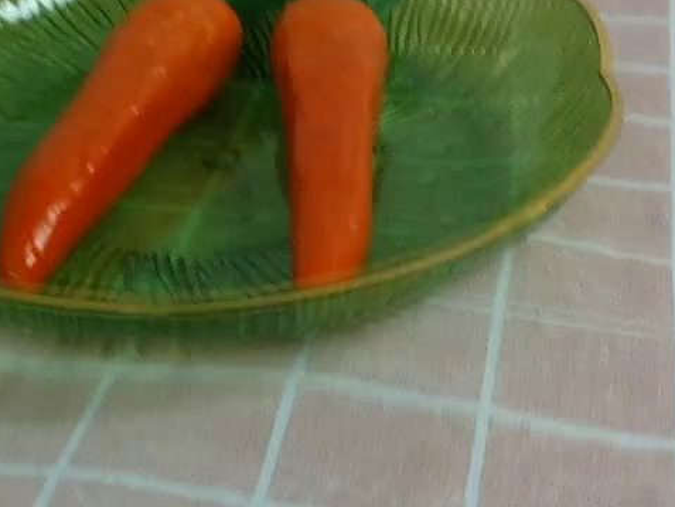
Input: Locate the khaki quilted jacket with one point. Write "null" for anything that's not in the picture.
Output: null
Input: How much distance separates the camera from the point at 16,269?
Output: 0.354m
